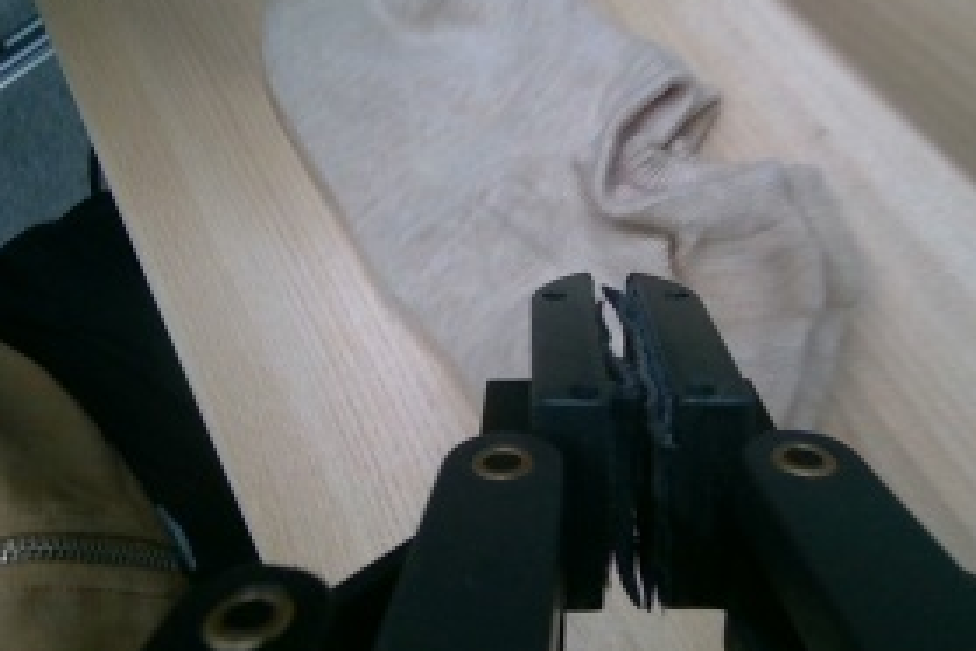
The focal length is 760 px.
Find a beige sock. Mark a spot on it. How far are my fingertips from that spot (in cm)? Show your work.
Where the fingertips would meet: at (604, 327), depth ≈ 11.2 cm
Beige sock: at (498, 124), depth ≈ 19.4 cm
Forward = object depth − fingertip depth = 19.4 − 11.2 = 8.2 cm
Right of the fingertips ≈ -2.1 cm
Down from the fingertips ≈ -4.7 cm
Total distance = √(forward² + right² + down²) = √(8.2² + (-2.1)² + (-4.7)²) = 9.7 cm
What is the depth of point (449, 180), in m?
0.192
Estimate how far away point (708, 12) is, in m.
0.191
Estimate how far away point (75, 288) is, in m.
0.317
